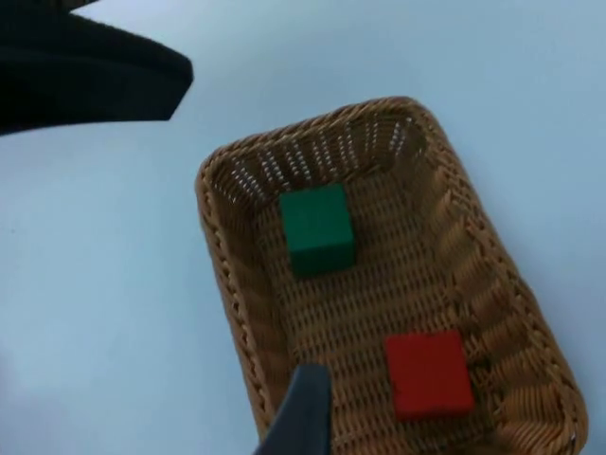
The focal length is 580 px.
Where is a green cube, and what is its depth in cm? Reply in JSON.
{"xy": [317, 228], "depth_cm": 41.9}
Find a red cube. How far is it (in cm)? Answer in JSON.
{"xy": [429, 373], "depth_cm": 36.7}
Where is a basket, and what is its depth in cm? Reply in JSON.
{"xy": [223, 238], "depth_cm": 42.1}
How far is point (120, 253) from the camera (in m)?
0.494
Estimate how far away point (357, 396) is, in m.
0.417
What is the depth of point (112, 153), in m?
0.536
